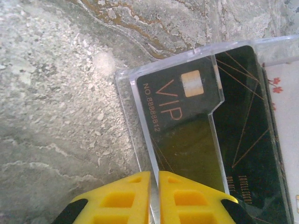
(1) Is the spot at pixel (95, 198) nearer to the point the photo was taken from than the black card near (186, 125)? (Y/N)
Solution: Y
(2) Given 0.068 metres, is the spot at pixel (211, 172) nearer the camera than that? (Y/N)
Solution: N
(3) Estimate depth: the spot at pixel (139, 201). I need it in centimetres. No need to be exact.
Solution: 6 centimetres
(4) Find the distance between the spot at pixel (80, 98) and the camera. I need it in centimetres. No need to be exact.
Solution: 8 centimetres
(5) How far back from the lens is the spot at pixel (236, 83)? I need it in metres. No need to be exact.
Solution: 0.09 metres
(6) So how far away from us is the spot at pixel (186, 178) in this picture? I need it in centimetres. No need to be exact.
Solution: 8 centimetres
